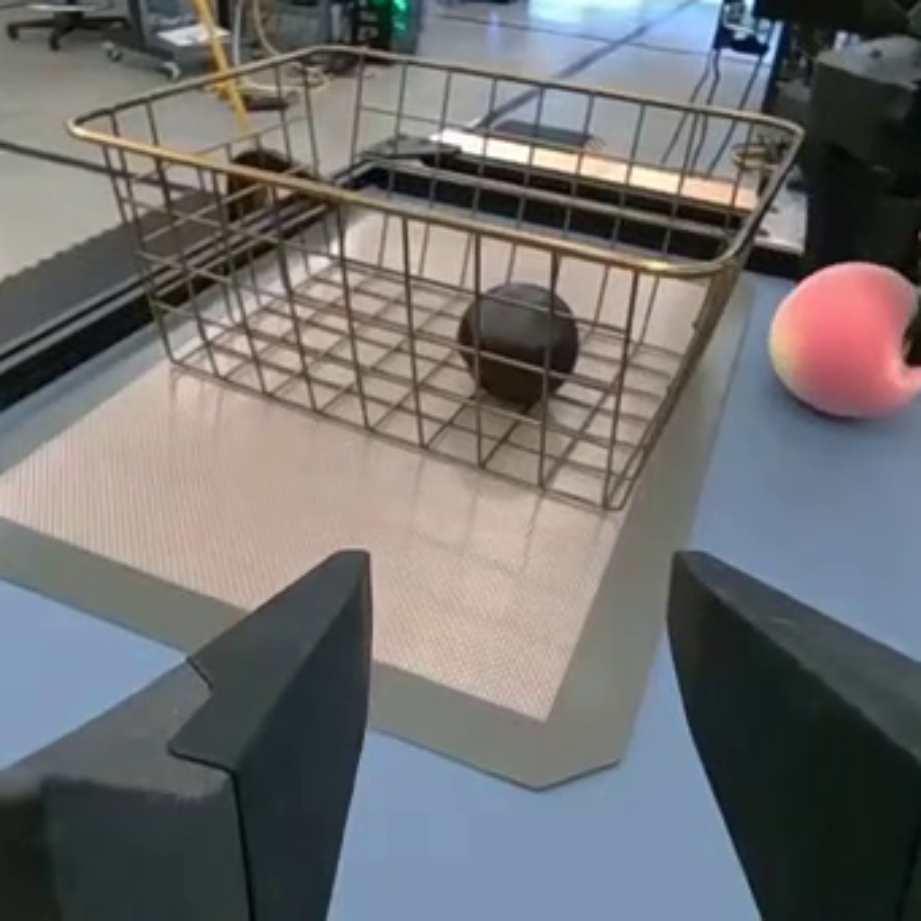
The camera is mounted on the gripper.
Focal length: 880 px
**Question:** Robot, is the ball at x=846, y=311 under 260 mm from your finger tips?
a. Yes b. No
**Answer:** b. No

